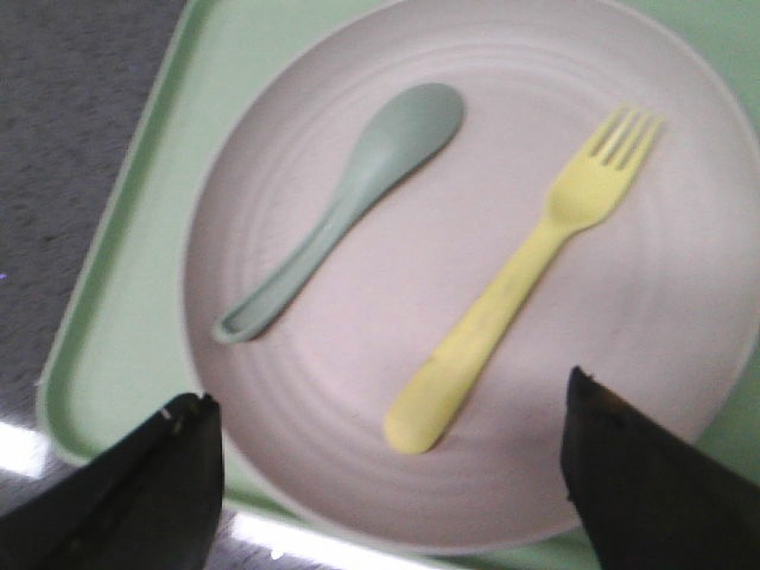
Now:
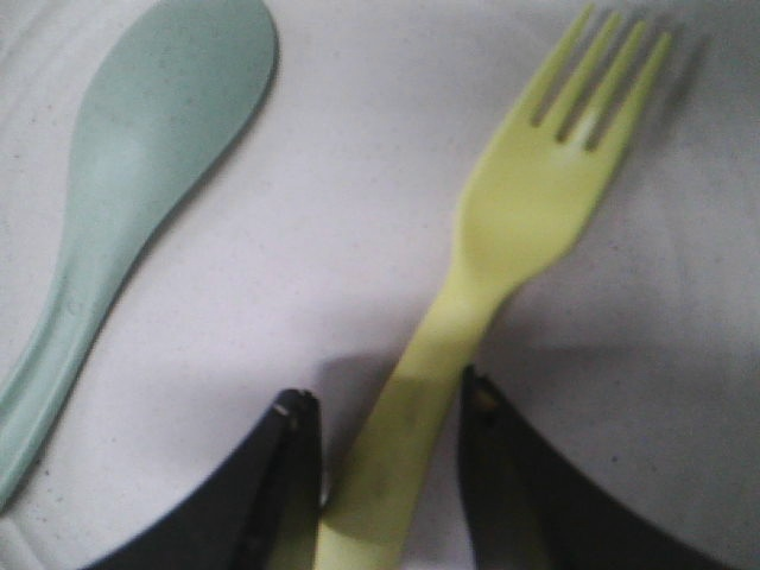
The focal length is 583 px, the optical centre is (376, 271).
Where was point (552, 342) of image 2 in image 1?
[591, 265]
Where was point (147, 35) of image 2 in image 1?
[403, 99]
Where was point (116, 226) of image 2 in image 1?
[369, 183]
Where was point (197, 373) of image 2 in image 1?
[390, 267]
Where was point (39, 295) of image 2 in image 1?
[314, 219]
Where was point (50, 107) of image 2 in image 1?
[340, 131]
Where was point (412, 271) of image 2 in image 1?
[518, 224]
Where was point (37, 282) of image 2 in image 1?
[314, 213]
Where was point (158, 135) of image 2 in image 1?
[400, 143]
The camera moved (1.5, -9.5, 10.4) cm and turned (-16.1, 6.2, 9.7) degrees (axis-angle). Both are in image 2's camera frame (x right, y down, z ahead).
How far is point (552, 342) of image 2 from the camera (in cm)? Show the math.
In image 1: (591, 265)
Lens distortion: small
Without the rotation = (591, 265) rotated by (16.1, -6.2, -9.7) degrees = (513, 68)
Shift in y = 68 - 342 = -274 px
Pixels from centre = 68 - 271 = -203 px
Depth = (focal length * move down - pixels from centre * move ahead) / shift = (583 * (-9.5) - (-203) * 10.4) / (-274) = (-5538.5 - (-2111.2)) / (-274) = -3427.3 / (-274) = 12.5 cm
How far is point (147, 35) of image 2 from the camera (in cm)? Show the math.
In image 1: (403, 99)
Lens distortion: small
Without the rotation = (403, 99) rotated by (16.1, -6.2, -9.7) degrees = (290, -98)
Shift in x = 290 - 147 = 143 px
Pixels from centre = 290 - 376 = -86 px
Depth = (focal length * move right - pixels from centre * move ahead) / shift = (583 * 1.5 - (-86) * 10.4) / 143 = (874.5 - (-894.4)) / 143 = 1768.9 / 143 = 12.4 cm
